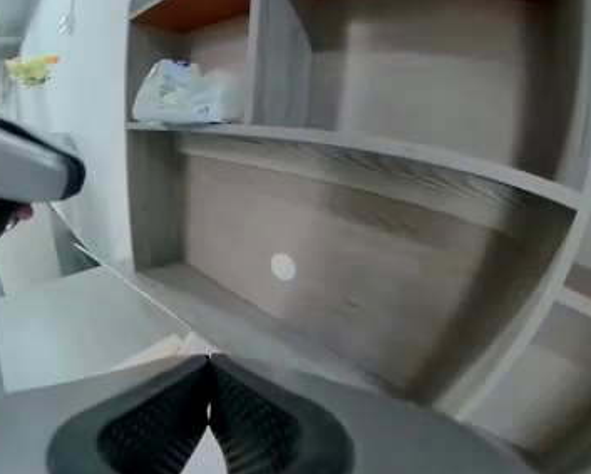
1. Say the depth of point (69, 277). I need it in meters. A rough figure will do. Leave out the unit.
0.42
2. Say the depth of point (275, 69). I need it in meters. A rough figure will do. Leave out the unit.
0.27
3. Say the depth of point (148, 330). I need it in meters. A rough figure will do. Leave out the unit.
0.38
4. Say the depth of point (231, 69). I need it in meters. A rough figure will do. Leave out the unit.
0.40
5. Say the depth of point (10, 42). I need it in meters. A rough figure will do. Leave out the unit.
1.70
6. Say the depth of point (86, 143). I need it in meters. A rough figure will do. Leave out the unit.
0.83
